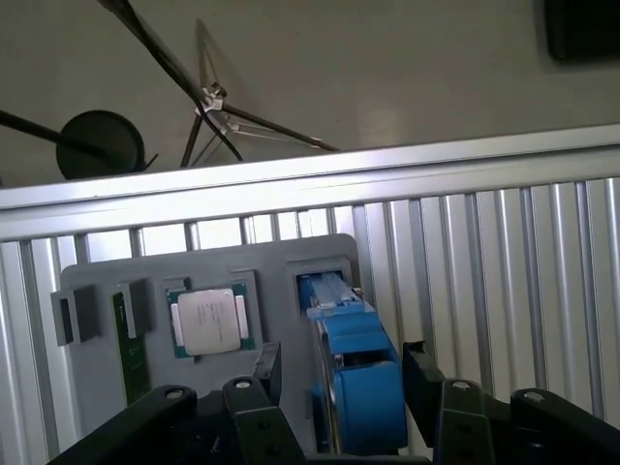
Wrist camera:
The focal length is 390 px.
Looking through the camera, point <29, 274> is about 27.3 centimetres away.
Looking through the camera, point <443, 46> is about 112.9 centimetres away.
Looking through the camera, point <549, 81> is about 111.8 centimetres away.
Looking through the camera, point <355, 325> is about 14.0 centimetres away.
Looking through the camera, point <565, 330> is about 28.3 centimetres away.
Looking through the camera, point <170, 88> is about 109.6 centimetres away.
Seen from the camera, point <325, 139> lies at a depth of 110.2 centimetres.
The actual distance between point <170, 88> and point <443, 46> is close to 80.7 centimetres.
